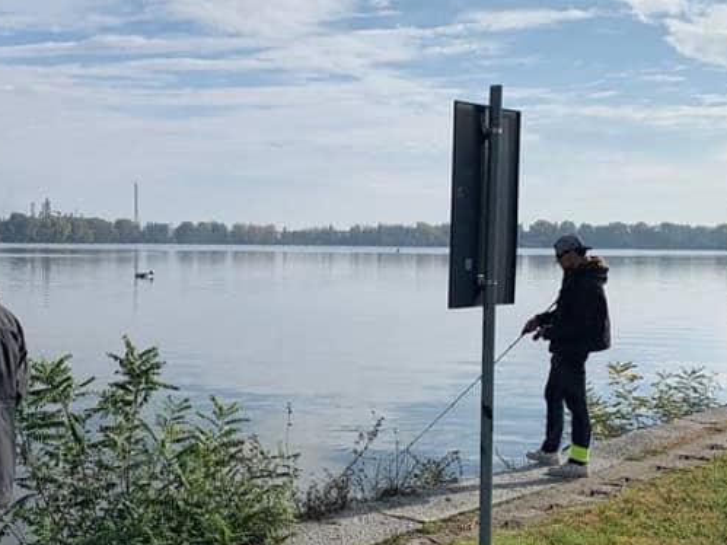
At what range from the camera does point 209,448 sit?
686cm

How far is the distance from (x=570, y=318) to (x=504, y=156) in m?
3.23

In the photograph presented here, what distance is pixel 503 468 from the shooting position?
12.1 metres

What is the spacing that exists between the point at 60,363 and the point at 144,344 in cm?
1991

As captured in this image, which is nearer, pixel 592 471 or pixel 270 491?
pixel 270 491

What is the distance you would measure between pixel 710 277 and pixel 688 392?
6550 cm

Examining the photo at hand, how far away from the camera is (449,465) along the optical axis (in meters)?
12.0

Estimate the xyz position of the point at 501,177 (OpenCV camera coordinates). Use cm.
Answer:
(78, -54, 599)

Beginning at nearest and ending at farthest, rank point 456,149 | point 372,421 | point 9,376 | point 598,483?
point 9,376 → point 456,149 → point 598,483 → point 372,421

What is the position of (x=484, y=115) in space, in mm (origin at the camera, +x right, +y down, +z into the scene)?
(668, -871, 5873)

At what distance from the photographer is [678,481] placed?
8.30m

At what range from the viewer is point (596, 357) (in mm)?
25299

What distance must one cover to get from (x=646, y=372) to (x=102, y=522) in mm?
18826

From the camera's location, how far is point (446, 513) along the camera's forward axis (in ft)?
24.7

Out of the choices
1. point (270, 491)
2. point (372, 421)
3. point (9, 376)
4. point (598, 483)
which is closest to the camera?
point (9, 376)

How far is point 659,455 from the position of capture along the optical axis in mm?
9718

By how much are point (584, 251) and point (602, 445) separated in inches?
93.6

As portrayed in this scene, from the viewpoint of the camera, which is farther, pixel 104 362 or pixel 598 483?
pixel 104 362

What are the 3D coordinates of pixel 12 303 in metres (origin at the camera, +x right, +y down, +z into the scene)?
(-12.84, 1.15, 37.15)

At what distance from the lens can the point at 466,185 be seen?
5.82 meters

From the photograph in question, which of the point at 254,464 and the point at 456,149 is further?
the point at 254,464

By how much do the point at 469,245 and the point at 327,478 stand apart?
19.9 ft

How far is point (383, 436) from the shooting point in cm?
1511
